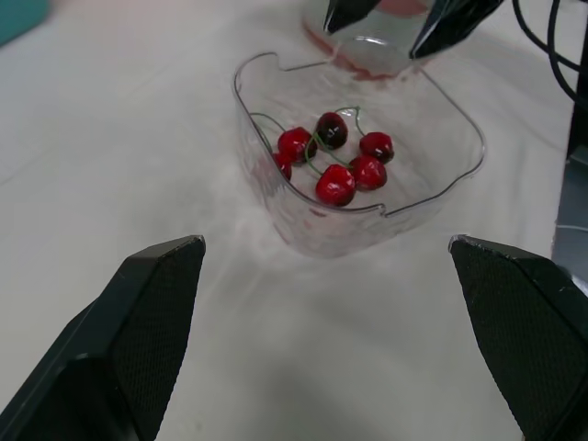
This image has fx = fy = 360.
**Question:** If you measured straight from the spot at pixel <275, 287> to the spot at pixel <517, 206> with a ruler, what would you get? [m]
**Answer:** approx. 0.239 meters

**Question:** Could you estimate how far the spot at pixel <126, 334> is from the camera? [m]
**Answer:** approx. 0.058 meters

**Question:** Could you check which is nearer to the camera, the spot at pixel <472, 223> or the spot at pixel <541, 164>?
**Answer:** the spot at pixel <472, 223>

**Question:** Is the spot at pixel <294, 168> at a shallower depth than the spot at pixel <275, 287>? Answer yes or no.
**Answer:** no

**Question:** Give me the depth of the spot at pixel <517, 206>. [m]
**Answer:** approx. 0.331 meters

